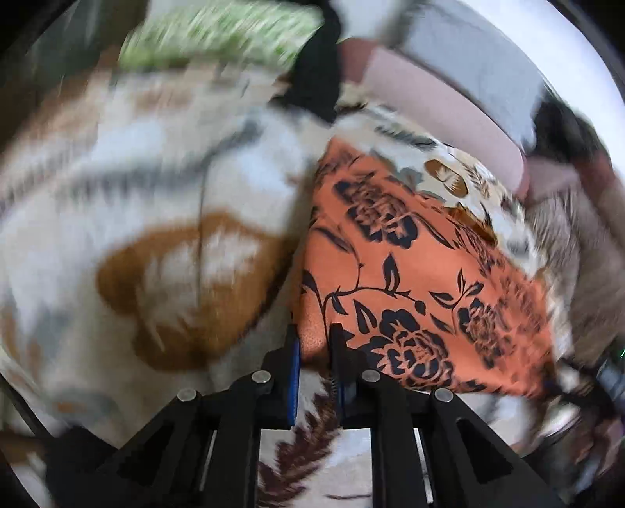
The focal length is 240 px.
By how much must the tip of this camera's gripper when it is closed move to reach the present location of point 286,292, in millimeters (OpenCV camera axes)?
(-17, -17, 41)

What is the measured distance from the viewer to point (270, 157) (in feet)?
0.749

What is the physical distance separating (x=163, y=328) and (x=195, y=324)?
2.2 cm

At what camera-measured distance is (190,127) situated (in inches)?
9.42

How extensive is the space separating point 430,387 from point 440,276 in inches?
3.46

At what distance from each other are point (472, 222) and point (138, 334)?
1.226ft

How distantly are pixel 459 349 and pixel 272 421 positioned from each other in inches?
5.73

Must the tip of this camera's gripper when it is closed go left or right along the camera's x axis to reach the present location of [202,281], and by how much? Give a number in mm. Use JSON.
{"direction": "left", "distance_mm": 70}

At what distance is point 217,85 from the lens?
32.8 cm

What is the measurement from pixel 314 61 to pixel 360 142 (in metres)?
0.201

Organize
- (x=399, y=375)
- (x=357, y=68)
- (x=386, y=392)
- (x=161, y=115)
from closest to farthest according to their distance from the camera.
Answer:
(x=386, y=392) < (x=399, y=375) < (x=161, y=115) < (x=357, y=68)

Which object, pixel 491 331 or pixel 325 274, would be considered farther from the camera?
pixel 491 331

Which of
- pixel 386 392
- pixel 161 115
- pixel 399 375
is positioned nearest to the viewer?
pixel 386 392

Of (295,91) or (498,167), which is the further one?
(498,167)

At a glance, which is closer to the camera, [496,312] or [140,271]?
[140,271]

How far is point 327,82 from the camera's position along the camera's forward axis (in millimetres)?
377

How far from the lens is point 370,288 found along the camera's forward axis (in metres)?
0.146

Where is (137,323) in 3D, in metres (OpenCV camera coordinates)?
(-0.109, 0.035, 0.118)

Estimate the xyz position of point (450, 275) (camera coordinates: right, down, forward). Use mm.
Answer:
(118, 6, 177)

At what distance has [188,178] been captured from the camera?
0.194 meters

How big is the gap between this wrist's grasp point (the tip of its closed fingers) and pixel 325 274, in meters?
0.034

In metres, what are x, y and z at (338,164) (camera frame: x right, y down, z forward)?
(0.027, -0.099, 0.214)

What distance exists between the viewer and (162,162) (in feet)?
0.639

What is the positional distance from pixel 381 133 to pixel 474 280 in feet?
1.303

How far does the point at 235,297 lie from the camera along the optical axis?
0.150 metres

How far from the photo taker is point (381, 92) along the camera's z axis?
47.7cm

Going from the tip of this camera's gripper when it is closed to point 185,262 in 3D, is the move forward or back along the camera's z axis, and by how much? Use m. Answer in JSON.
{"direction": "forward", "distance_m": 0.022}
